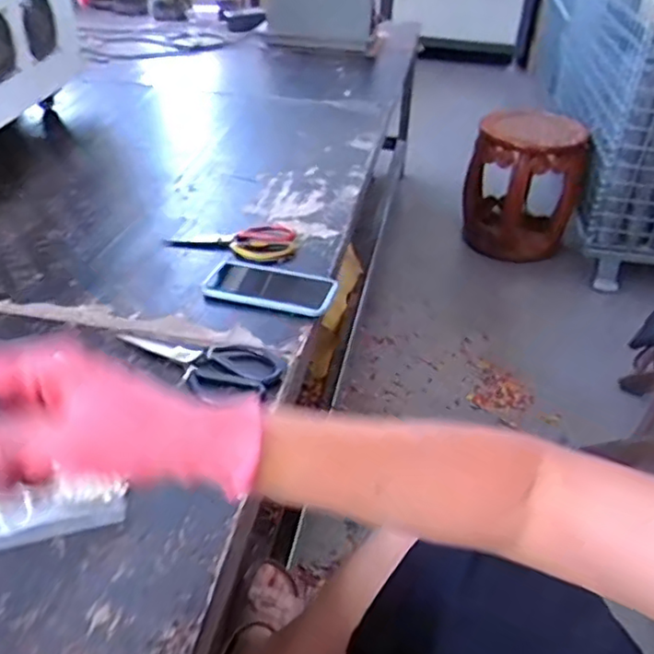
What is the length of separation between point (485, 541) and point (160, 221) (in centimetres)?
81.0

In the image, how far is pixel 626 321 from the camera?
5.809ft

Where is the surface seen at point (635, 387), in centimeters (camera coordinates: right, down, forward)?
(71.9, 14.1, 149.8)

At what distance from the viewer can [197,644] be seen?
48.1 cm

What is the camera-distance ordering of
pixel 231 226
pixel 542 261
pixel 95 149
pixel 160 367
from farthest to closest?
pixel 542 261, pixel 95 149, pixel 231 226, pixel 160 367

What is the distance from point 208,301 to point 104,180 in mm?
453

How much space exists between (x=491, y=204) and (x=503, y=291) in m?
0.376

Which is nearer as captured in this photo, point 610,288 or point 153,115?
point 153,115

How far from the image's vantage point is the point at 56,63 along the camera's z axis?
50.67 inches

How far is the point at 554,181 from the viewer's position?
177.2cm

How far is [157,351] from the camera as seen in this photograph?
0.739 meters

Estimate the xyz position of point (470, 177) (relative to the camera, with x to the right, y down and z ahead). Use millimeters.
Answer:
(421, -440, 1889)

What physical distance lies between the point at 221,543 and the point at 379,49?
152.4 cm

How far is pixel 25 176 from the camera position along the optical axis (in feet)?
3.784

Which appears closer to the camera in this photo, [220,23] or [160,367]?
[160,367]

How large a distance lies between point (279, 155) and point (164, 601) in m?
1.068

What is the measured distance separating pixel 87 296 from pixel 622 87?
4.491 ft

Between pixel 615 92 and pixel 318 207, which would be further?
pixel 615 92

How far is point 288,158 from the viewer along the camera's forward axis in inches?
54.54

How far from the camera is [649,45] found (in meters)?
1.483

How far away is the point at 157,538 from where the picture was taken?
54.4 cm

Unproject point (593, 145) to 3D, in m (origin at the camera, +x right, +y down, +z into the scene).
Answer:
(0.722, -0.492, 1.738)

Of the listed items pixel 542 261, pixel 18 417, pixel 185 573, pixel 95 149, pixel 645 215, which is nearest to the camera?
pixel 18 417
